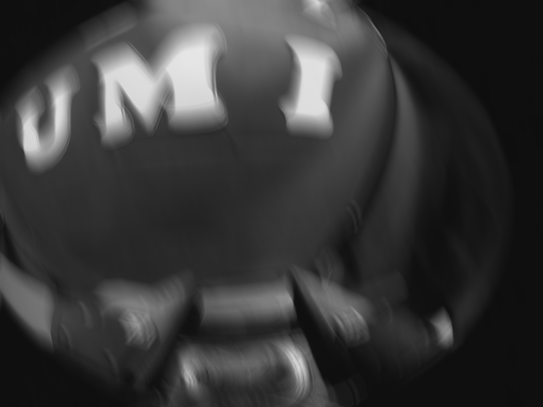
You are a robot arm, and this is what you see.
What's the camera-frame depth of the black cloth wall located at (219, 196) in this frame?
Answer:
51.9 centimeters
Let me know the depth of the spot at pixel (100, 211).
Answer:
41.0 centimeters
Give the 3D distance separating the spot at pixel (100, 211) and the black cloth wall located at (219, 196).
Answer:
41.5 centimeters
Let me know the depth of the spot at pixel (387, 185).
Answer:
58.1 centimeters
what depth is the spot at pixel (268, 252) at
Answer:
69.6 centimeters
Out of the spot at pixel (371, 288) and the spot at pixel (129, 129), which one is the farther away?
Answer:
the spot at pixel (371, 288)
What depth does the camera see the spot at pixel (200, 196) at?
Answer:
50.1 centimeters
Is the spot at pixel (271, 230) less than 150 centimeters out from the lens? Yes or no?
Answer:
yes
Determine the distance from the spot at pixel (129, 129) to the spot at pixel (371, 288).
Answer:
106.6 centimeters
